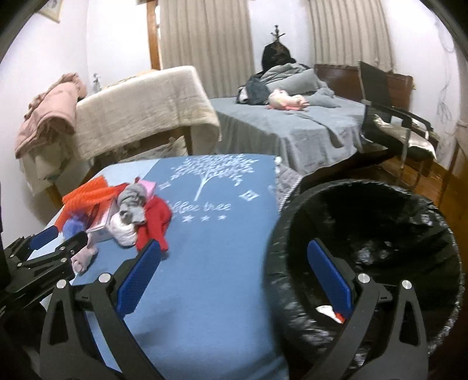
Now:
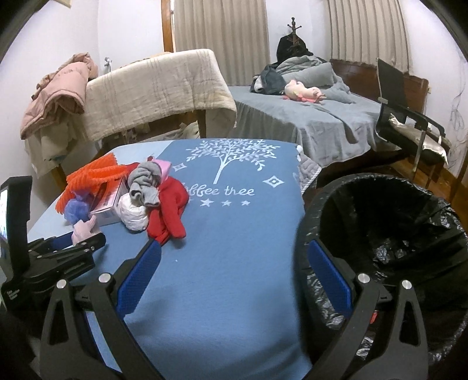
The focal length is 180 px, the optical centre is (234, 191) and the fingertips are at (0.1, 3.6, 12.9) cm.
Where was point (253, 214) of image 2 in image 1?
[230, 227]
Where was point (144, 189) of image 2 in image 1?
[132, 209]
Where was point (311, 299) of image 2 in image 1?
[277, 303]
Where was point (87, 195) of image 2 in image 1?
[82, 215]
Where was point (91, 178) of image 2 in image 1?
[85, 200]
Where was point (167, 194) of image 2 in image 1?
[152, 212]
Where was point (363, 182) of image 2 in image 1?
[338, 189]
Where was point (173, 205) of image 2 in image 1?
[158, 222]
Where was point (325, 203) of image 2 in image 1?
[295, 213]
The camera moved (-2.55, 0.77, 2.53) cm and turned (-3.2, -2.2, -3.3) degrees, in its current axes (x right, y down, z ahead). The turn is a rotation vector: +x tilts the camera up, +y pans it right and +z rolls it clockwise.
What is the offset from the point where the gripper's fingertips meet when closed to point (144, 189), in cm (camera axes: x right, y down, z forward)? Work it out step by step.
In image 1: (132, 209)
Lens distortion: too large to triangulate
Depth ≈ 21.4 cm
Right of the camera ≈ -11.8 cm
Down from the camera ≈ -0.3 cm
Offset = (right, down, depth) - fingertips = (-11.8, -0.3, 21.4) - (0.1, 3.6, 12.9) = (-11.9, -3.9, 8.5) cm
Is that point where the fingertips would close? no
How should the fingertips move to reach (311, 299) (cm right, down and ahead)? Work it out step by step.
In image 1: (277, 303)
Lens distortion: too large to triangulate
Depth ≈ 12.2 cm
Right of the camera ≈ 6.5 cm
Down from the camera ≈ 9.2 cm
Offset = (right, down, depth) - fingertips = (6.5, 9.2, 12.2) - (0.1, 3.6, 12.9) = (6.4, 5.6, -0.7) cm
Is that point where the fingertips would close? no
